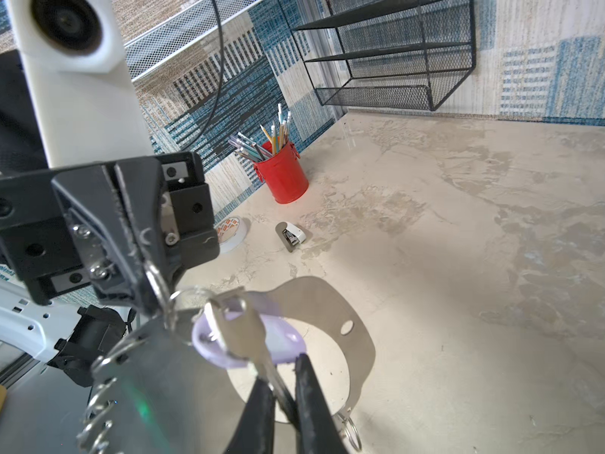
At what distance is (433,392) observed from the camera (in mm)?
268

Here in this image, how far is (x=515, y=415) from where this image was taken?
237 millimetres

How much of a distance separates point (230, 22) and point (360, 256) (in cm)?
59.5

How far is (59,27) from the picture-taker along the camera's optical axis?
0.099 m

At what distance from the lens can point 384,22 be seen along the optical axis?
0.564m

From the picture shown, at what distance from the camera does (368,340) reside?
1.071 feet

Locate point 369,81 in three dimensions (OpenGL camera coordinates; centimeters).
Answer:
(17.2, 35.2, -67.2)

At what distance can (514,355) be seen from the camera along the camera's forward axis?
26.4cm

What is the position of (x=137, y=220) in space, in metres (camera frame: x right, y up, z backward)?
(-0.068, 0.003, -0.101)

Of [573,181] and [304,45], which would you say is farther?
[304,45]

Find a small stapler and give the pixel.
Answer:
(291, 235)

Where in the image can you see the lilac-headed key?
(281,345)

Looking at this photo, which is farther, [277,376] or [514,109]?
[514,109]

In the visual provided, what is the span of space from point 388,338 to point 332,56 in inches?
24.58

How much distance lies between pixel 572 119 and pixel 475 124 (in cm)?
12.7

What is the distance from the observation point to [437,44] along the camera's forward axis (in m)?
0.458

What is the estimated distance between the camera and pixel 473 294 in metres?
0.314

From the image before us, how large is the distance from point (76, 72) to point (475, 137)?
57.0cm

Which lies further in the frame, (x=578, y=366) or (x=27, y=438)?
(x=27, y=438)
